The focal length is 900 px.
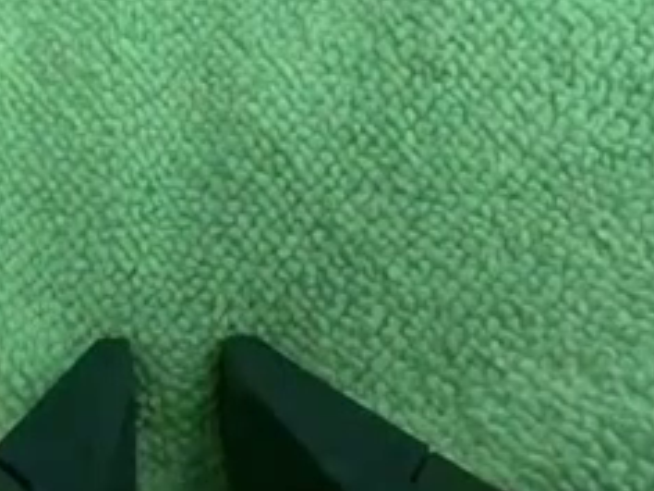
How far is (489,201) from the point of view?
0.114 metres

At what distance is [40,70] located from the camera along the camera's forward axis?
0.113 metres

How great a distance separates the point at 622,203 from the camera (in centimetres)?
11.5

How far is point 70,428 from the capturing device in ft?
0.251

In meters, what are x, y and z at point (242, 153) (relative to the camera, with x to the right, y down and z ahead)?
(-0.011, -0.011, 0.112)

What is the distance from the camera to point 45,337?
4.07 inches

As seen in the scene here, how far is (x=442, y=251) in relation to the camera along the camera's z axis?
4.40 inches

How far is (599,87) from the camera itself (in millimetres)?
119

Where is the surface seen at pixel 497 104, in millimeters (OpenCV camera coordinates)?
(20, -17, 117)

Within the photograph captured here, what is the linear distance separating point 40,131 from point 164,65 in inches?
0.72

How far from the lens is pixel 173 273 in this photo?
0.108 metres

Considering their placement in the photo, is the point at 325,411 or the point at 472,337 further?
the point at 472,337

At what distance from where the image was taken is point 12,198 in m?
0.107

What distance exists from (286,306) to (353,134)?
0.075 feet

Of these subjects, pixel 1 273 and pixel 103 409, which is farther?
pixel 1 273

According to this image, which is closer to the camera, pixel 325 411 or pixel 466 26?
pixel 325 411

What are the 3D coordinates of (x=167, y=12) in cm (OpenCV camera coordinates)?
(-2.1, -3.1, 11.7)

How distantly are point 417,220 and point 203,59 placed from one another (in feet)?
0.109

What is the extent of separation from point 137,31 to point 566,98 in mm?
54
